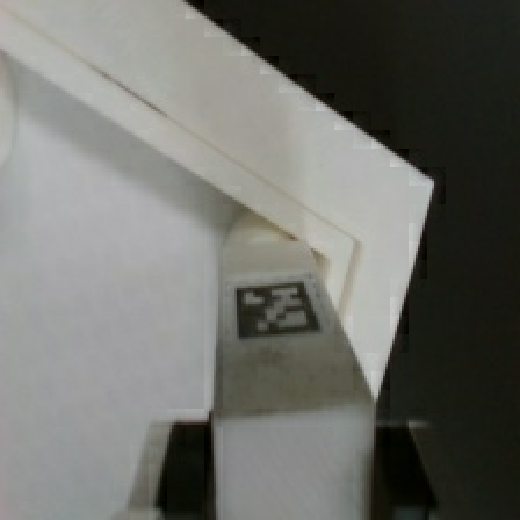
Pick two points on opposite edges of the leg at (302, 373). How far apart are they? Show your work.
Physical size ≈ 2.7 cm
Opposite edges: (217, 373), (360, 373)
Size in the image = 360 - 217 = 143 px
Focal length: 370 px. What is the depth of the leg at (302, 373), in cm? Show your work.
Distance = focal length * physical size / size in the image = 370 * 2.7 / 143 = 7.0 cm
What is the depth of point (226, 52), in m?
0.115
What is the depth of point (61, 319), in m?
0.151
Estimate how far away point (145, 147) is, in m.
0.143
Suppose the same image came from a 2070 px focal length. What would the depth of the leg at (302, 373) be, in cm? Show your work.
Distance = focal length * physical size / size in the image = 2070 * 2.7 / 143 = 39.1 cm
